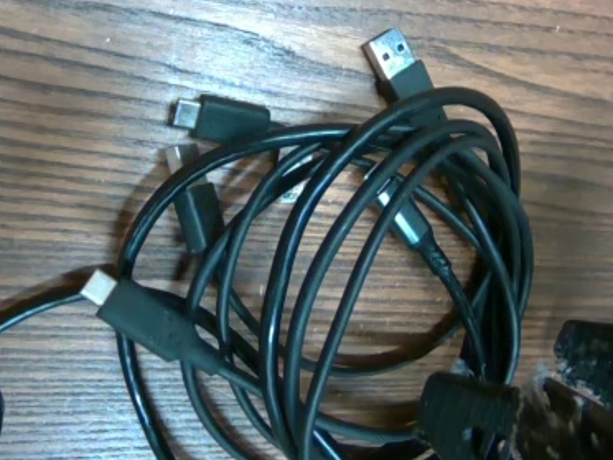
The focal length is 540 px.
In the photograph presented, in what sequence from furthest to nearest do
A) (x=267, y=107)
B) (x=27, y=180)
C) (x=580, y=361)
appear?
(x=580, y=361) → (x=267, y=107) → (x=27, y=180)

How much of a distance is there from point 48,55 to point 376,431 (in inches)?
5.99

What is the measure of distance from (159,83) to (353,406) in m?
0.127

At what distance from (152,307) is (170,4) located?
0.085 metres

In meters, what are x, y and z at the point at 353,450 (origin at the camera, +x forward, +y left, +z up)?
(0.194, -0.016, -0.078)

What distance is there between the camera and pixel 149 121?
15.0 cm

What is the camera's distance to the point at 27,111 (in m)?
0.138

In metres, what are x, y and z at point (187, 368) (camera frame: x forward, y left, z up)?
(0.154, 0.035, -0.040)

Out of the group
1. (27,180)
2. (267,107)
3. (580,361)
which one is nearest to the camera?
(27,180)

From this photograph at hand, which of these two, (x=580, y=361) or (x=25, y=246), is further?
(x=580, y=361)

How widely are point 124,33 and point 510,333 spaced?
15.8 centimetres

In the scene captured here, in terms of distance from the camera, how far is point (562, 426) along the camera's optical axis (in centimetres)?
8.7

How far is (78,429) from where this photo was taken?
16.0 cm

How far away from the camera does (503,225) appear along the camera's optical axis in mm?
184

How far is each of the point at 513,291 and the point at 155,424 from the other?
125 mm

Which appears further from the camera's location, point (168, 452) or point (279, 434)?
point (168, 452)

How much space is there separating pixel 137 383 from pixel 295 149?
0.085 metres

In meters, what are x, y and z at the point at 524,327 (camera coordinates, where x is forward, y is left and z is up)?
(0.214, -0.084, -0.037)

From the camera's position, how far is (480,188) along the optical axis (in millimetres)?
178

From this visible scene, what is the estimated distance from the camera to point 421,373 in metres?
0.201

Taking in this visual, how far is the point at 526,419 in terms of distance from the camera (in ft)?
0.322

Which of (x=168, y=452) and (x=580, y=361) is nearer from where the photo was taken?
(x=168, y=452)

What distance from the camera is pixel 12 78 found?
0.136 metres
